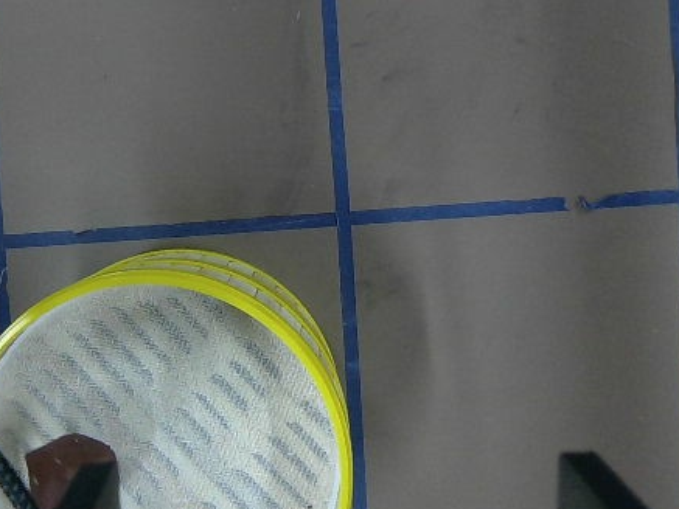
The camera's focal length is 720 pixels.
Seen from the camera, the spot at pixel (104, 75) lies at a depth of 49 centimeters.
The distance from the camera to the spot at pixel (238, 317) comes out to 42 centimeters.
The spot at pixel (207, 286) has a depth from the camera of 38 centimeters.
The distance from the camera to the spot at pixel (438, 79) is 50 centimeters.
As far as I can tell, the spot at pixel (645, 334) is 53 centimeters from the camera.
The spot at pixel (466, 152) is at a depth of 51 centimeters.
